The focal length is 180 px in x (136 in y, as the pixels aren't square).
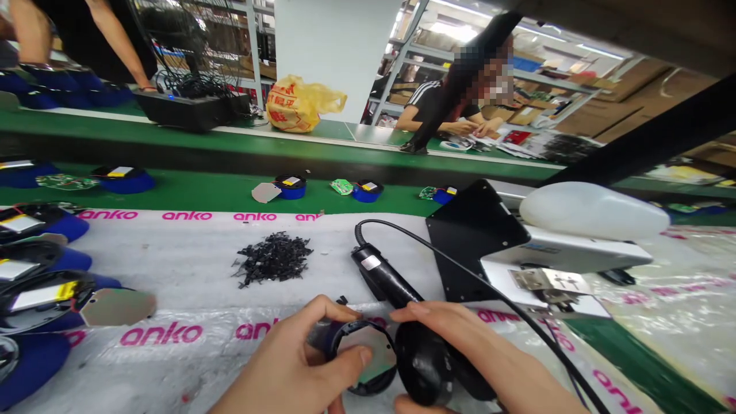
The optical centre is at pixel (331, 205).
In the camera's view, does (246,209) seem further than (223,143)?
No

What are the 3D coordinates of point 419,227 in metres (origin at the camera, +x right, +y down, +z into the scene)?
(0.160, 0.053, 0.326)

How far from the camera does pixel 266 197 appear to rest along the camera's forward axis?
0.326 meters

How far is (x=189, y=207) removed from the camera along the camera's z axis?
326mm

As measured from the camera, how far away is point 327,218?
0.313m

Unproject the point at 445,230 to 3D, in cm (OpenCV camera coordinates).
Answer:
(18.9, 5.4, 29.8)

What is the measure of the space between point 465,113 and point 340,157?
2.976ft

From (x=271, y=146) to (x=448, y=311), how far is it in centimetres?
59.5

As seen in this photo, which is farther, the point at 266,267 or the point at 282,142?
the point at 282,142

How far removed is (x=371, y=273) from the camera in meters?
0.224

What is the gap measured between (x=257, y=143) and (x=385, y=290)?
57.0 centimetres

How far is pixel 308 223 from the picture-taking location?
29.9 centimetres

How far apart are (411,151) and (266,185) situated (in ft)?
1.885

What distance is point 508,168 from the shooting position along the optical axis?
2.573 ft

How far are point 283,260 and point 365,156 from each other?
498 millimetres

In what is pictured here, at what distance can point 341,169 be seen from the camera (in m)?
0.570

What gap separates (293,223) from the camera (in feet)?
0.969

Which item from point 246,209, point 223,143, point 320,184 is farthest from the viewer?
point 223,143

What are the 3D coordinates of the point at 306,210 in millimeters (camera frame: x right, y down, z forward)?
(-51, 13, 358)

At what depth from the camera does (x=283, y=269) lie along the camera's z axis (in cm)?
22.4

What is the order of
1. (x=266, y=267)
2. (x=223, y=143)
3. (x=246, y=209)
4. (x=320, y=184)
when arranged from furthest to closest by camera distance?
(x=223, y=143), (x=320, y=184), (x=246, y=209), (x=266, y=267)

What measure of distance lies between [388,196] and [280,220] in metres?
0.251
